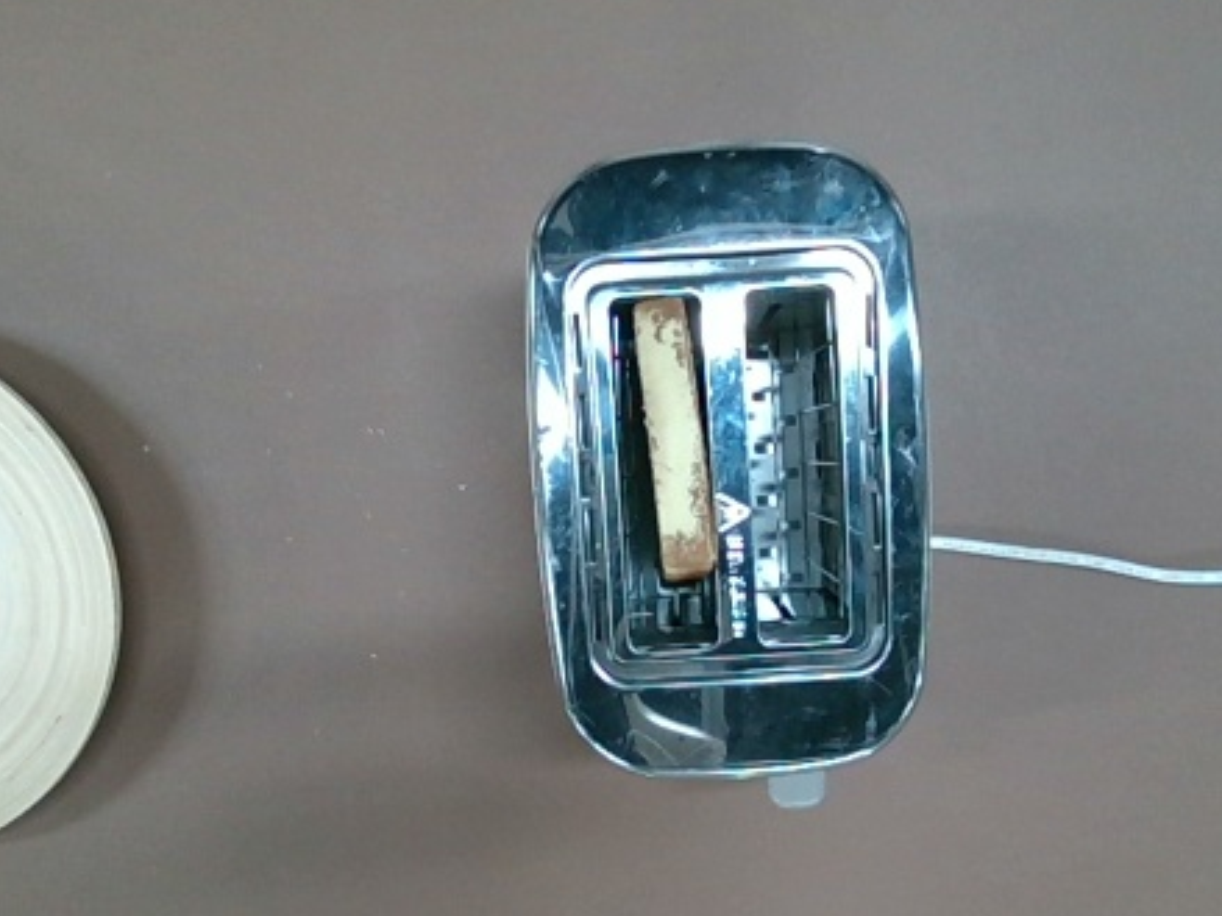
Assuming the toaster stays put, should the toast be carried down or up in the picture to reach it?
down
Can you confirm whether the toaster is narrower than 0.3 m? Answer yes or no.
yes
